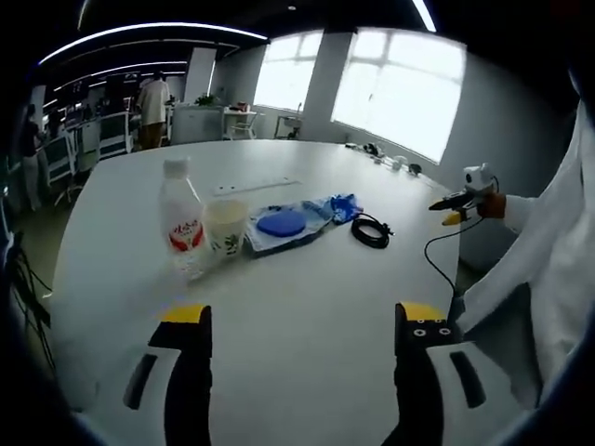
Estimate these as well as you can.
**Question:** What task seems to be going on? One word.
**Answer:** Tidying

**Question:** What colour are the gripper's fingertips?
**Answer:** The gripper's fingertips are yellow and black.

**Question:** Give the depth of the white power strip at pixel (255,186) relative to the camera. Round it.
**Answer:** Roughly 0.55 meters

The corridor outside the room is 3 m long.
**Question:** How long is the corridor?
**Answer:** The corridor is 3 m long.

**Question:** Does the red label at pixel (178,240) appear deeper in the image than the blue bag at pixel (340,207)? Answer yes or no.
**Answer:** No

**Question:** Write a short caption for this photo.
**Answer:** A gripper faces a white table holding a bottle, a cup, a blue packet and a coiled black cable.

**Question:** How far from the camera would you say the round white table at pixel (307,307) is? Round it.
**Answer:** Roughly 0.26 meters

